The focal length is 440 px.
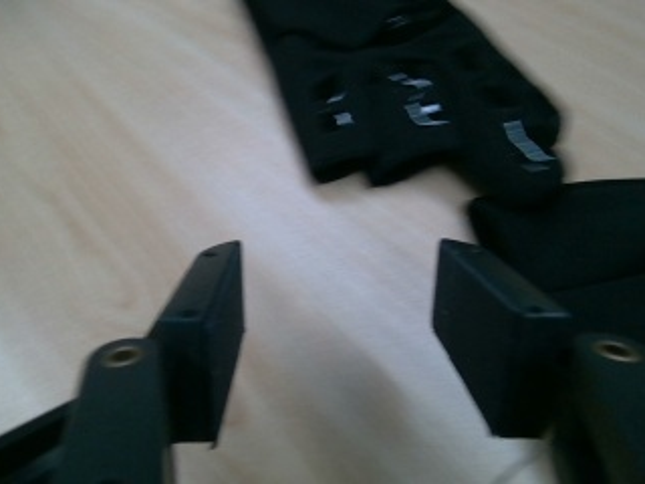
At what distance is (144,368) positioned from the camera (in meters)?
0.059

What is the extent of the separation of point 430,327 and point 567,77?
14.0 centimetres

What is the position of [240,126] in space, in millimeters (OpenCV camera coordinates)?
(-33, -47, 176)

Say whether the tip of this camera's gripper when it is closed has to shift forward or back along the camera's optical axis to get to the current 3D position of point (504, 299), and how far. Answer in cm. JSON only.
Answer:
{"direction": "back", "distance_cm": 3.7}

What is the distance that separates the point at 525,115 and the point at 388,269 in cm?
7.1

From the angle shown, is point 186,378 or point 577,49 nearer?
point 186,378

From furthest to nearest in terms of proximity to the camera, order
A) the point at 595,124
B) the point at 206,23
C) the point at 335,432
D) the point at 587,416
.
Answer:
the point at 206,23 > the point at 595,124 > the point at 335,432 > the point at 587,416

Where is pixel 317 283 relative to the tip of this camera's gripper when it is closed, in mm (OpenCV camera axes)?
(-5, 7, 30)

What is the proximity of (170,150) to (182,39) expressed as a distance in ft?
0.227

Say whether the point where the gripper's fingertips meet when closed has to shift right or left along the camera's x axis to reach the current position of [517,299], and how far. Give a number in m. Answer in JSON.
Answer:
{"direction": "right", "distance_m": 0.029}

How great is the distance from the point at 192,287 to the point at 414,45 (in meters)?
0.149

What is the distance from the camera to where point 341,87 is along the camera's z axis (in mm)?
165

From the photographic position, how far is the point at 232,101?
0.599 ft

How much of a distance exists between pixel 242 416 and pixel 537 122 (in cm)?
13.6

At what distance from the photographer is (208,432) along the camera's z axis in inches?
2.74

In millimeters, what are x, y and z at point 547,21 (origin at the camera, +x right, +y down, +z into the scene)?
(111, -109, 220)

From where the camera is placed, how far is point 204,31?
8.10 inches

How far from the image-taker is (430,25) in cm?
19.2

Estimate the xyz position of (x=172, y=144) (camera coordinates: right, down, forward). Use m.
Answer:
(-0.059, -0.038, 0.169)

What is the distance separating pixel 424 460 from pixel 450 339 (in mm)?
43

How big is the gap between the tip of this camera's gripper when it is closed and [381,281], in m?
0.036

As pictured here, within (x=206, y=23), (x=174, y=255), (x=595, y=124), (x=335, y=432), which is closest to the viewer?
(x=335, y=432)

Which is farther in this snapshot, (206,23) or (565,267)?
(206,23)

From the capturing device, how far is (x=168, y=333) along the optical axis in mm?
66

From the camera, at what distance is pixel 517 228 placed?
140mm

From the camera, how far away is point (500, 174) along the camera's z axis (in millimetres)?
144
